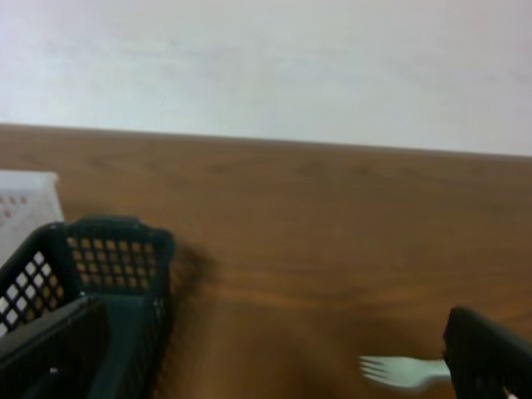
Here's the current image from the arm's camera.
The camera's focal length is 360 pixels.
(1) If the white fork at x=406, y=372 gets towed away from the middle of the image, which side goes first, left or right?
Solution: right
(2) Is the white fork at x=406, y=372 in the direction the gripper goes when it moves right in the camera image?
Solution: yes
